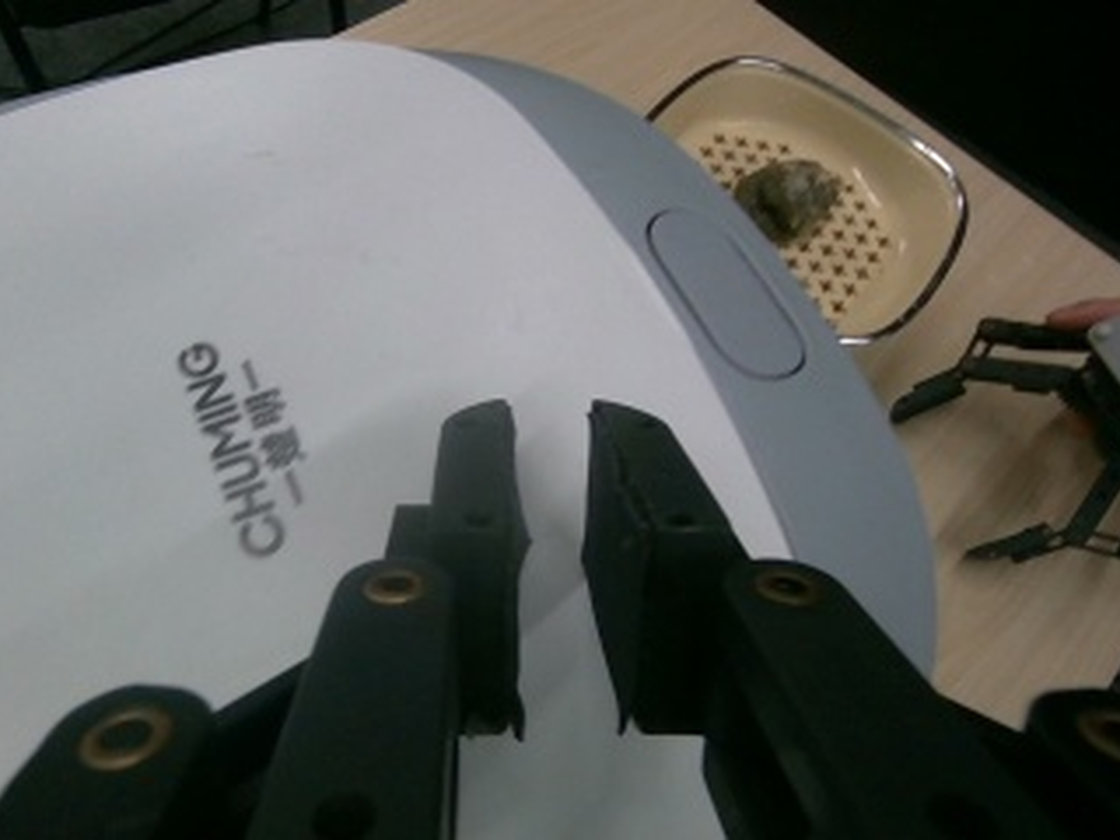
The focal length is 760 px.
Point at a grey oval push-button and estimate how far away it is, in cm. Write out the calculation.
Pixel: (722, 288)
Edge pixels: (667, 212), (785, 377)
Span in pixels = √((785 - 667)² + (377 - 212)²) = 203 px
True span ≈ 4.1 cm
Distance from the camera = focal length × true span / span in pixels = 760 × 4.1 / 203 = 15.3 cm
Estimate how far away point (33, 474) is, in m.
0.098
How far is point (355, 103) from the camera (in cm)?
15.5
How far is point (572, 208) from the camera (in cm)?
14.9
